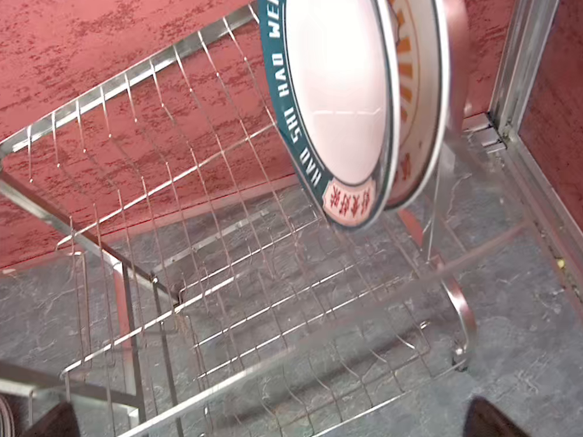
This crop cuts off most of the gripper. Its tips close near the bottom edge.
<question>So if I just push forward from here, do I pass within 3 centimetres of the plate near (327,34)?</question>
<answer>No</answer>
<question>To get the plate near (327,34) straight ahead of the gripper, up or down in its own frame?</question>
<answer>For pointing at the plate near (327,34), the required vertical shift in the tool frame is up.</answer>
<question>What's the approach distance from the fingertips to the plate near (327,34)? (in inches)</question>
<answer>Only counting the approach direction, the plate near (327,34) is forward of the fingertip plane by 8.0 inches.</answer>
